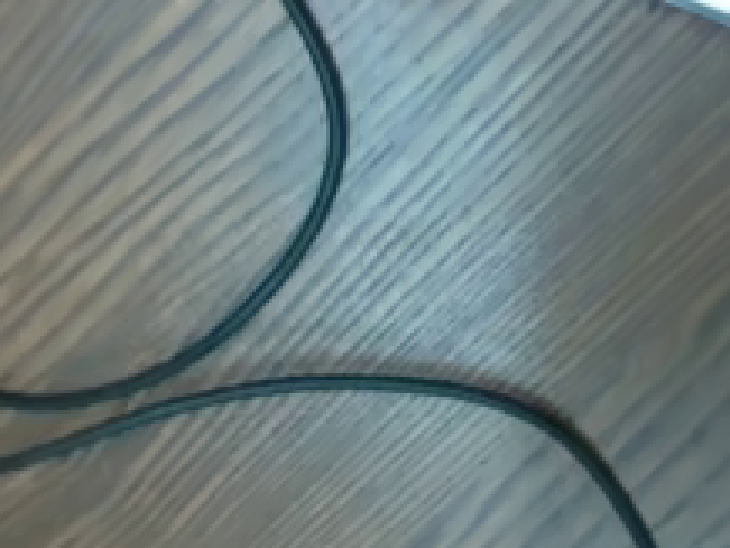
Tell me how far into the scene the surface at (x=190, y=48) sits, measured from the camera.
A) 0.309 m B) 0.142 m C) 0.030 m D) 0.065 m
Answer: A
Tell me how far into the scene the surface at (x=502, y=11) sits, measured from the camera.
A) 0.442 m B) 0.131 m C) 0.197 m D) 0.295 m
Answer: D
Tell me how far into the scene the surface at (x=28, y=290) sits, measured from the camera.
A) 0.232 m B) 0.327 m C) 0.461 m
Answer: B
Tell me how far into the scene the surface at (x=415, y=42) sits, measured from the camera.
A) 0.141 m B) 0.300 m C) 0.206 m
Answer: B
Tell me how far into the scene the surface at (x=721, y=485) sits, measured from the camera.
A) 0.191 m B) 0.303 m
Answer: B
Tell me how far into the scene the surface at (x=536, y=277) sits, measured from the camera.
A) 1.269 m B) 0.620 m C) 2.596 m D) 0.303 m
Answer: D
